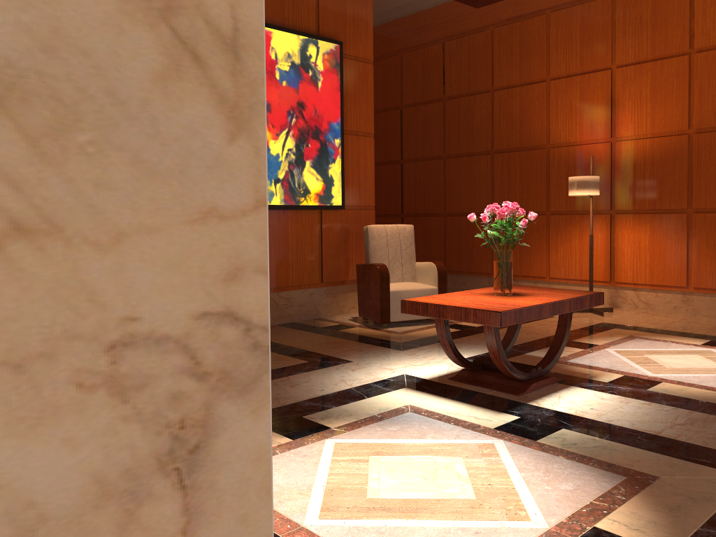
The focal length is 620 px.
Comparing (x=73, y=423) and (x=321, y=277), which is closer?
(x=73, y=423)

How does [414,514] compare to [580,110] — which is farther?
[580,110]

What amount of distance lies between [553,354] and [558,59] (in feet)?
15.0

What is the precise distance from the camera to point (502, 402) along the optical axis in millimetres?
3451

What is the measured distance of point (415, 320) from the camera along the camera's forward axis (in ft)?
20.4

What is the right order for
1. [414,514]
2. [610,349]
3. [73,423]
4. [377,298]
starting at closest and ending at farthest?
[73,423] → [414,514] → [610,349] → [377,298]

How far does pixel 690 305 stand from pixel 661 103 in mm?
2118

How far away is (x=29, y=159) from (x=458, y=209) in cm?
840

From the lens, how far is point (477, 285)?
329 inches

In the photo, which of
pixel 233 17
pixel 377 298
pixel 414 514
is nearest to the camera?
pixel 233 17

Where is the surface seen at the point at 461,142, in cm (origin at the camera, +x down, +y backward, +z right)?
(-137, -840, 140)

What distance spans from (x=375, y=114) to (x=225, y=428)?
31.3ft

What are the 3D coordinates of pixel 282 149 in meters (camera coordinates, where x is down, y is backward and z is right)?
(-0.90, -5.95, -0.73)

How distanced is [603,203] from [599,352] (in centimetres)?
277

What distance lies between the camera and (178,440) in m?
0.26

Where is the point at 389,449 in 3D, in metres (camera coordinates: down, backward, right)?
(0.92, -2.77, 0.14)

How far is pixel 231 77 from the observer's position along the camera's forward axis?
0.90 feet

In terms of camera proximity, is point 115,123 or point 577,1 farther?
point 577,1

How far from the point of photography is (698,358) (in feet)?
14.6

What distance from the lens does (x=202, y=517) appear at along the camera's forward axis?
0.27 m

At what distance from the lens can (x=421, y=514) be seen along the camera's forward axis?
2.16 metres

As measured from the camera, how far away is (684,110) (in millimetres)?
6302

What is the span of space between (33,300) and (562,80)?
7736 mm
